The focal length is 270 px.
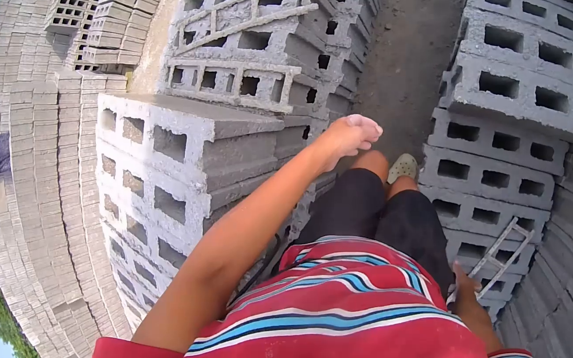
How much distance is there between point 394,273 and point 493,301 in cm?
64.8

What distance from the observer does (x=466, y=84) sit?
1.222 feet

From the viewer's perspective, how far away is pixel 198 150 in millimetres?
338

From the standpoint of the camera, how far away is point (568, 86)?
0.265 m

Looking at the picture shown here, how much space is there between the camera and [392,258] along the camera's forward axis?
1.129ft

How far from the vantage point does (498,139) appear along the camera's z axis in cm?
51.1

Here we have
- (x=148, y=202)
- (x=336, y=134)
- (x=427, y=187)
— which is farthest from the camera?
(x=427, y=187)

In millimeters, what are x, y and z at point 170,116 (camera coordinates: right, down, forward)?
(-172, -87, 360)

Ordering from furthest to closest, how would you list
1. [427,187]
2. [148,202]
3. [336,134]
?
[427,187], [148,202], [336,134]

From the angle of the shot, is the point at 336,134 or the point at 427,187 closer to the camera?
the point at 336,134

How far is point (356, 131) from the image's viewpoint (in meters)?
0.356

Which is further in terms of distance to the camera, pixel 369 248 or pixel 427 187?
pixel 427 187

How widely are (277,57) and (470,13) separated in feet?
1.251

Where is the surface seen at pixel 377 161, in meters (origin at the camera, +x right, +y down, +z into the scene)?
(0.211, -0.041, 0.609)

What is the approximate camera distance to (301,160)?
0.337 m

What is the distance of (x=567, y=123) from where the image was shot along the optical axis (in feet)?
0.912

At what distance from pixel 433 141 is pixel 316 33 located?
38.8 cm

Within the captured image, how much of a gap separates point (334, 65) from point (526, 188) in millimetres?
606

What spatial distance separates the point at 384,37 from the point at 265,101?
0.776 m

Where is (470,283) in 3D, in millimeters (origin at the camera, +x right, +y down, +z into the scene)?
(439, 266, 517)

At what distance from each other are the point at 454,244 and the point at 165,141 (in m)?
0.711

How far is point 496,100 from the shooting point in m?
0.348
